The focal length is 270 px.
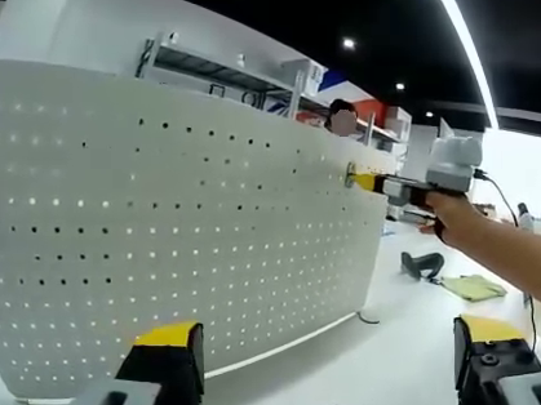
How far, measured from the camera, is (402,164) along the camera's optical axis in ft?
14.841

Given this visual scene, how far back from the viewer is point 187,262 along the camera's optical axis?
292 millimetres

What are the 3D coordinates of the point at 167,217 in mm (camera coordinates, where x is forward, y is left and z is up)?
(267, 107, -15)

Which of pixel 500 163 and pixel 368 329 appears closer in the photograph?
pixel 368 329

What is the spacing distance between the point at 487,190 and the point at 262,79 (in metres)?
4.608

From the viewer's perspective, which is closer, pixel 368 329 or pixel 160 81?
pixel 368 329

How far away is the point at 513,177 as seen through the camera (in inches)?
145.89

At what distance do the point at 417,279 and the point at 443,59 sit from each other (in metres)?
3.590

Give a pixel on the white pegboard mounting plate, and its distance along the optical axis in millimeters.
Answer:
[163,228], 267 millimeters

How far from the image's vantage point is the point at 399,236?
1479 mm

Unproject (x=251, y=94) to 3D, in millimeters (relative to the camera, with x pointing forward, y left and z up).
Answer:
(3026, 262, 1248)

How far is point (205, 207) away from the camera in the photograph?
0.293 meters

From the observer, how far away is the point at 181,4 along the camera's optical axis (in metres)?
2.187

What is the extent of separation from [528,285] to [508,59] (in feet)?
12.263

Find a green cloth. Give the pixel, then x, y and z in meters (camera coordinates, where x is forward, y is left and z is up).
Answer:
[474, 289], at (0.700, -0.674, -0.309)

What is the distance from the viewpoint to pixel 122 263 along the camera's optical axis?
244mm

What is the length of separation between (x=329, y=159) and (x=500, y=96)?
15.940 feet

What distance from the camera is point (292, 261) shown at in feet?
1.311

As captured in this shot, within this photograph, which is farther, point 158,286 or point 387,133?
point 387,133
